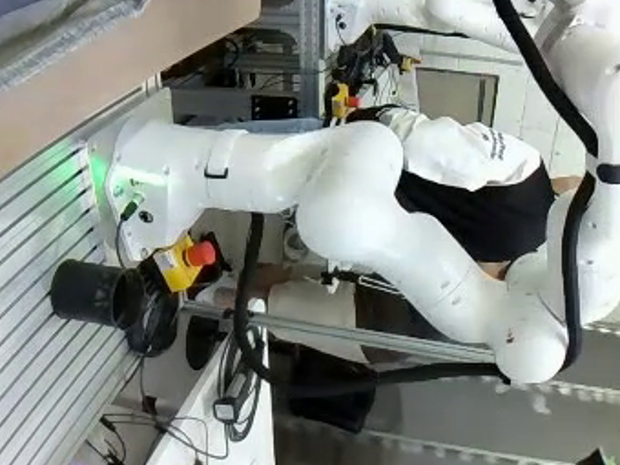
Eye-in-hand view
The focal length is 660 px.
The point at (340, 219) sits 0.795 meters from the camera.
The point at (252, 464) and the point at (13, 31) differ in depth, and the closer of them is the point at (13, 31).
The z-distance from the camera to the point at (64, 219) is 0.845 meters.
From the lens, the point at (613, 436) is about 3.199 meters away.
The point at (582, 440) appears at a camera distance of 3.180 meters.
The depth of the point at (134, 144) is 0.915 meters.
The point at (252, 464) lies at a distance from the point at (582, 440) of about 2.444 meters.
